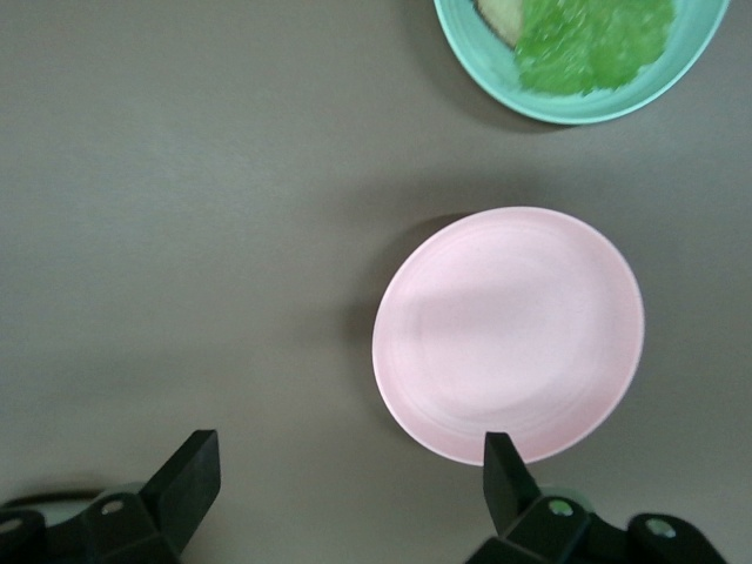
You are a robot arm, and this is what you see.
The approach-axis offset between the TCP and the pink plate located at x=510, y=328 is 7.5 in.
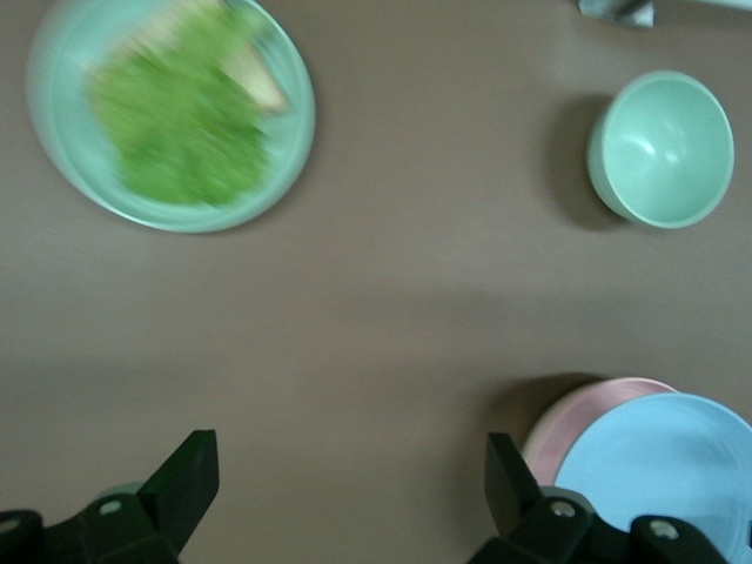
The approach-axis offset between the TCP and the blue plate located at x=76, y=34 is 7.9 in.
